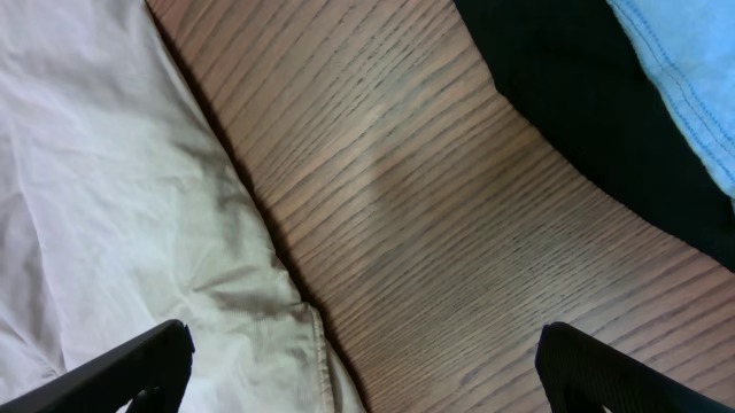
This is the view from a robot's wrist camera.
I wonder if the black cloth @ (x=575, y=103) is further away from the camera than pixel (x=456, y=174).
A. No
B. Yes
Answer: A.
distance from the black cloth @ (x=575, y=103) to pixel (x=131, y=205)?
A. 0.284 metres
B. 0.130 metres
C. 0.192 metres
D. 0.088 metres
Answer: A.
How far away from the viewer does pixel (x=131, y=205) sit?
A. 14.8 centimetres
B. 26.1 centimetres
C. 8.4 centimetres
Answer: B.
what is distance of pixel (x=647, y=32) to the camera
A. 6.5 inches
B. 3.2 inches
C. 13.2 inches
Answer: A.
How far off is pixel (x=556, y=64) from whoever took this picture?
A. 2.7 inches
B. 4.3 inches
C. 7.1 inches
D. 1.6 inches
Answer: C.
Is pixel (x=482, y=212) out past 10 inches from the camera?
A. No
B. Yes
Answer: A.
